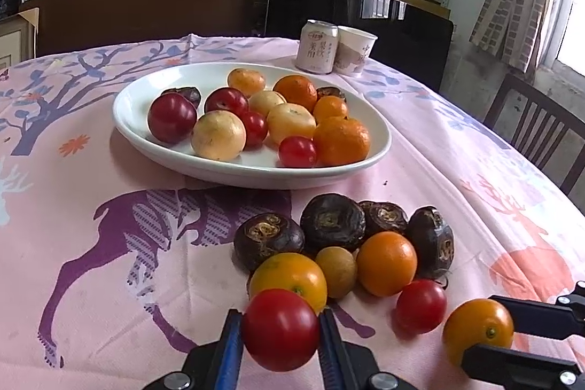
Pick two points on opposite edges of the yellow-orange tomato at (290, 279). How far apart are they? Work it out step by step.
Physical size: about 3.4 cm
Opposite edges: (255, 271), (326, 288)
Size in the image = sqrt((326 - 255)^2 + (288 - 271)^2) = 73 px
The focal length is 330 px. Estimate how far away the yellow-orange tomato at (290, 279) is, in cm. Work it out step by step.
Depth = focal length * physical size / size in the image = 330 * 3.4 / 73 = 15.4 cm
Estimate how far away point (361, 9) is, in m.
1.082
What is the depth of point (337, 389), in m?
0.080
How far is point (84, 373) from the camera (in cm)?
12.3
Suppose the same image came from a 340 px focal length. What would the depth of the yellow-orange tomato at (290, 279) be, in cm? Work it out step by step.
Depth = focal length * physical size / size in the image = 340 * 3.4 / 73 = 15.8 cm
